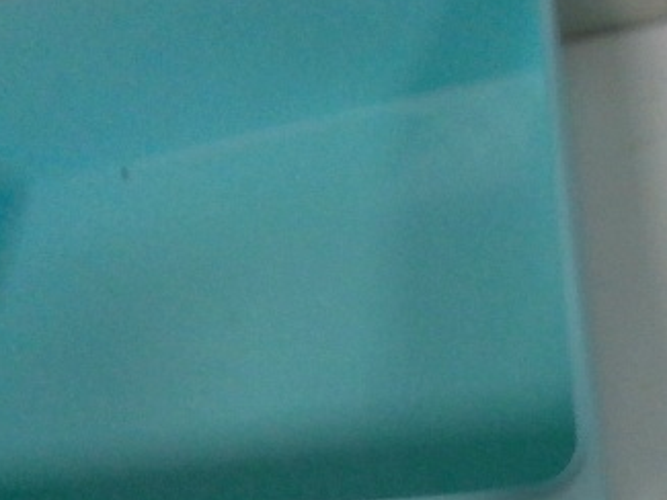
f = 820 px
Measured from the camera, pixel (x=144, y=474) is 13 in away.
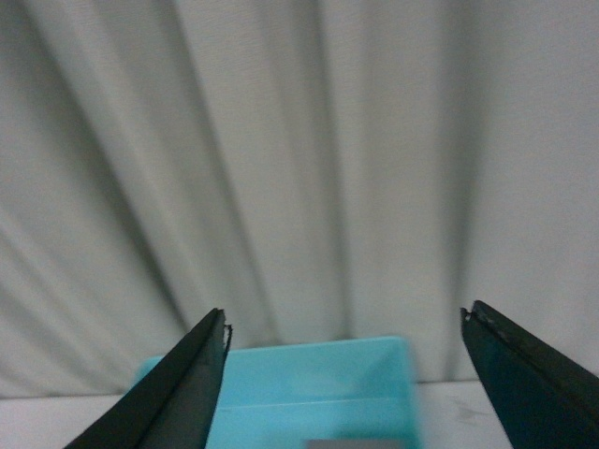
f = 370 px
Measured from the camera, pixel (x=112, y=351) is 19 in away.
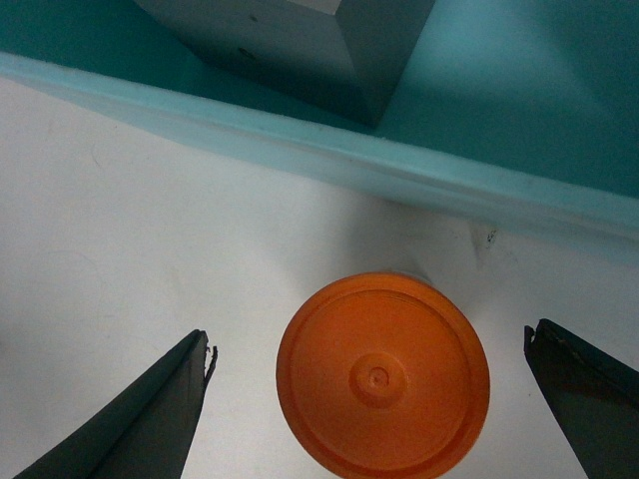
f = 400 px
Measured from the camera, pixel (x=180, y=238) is 7 in away.
